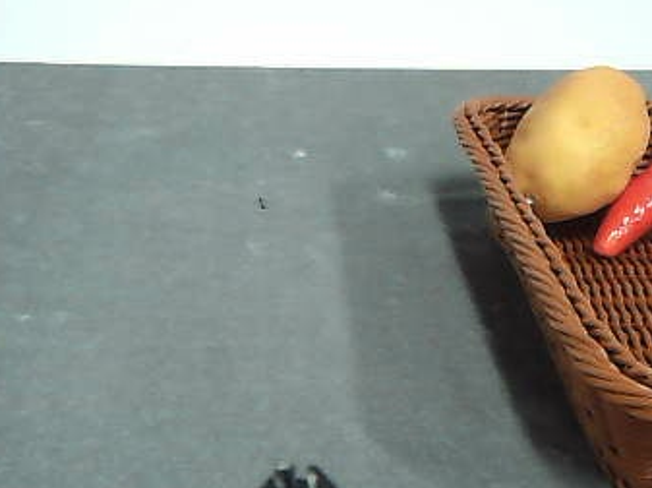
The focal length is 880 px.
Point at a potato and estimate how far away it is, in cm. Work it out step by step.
Location: (579, 142)
Edges: (543, 95), (621, 189)
Size in the image = sqrt((621 - 543)**2 + (189 - 95)**2) = 122 px
Physical size ~ 6.1 cm
Distance = focal length * physical size / size in the image = 880 * 6.1 / 122 = 44.0 cm
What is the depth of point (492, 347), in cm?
39.6
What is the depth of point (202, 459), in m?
0.324
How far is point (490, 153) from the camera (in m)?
0.432
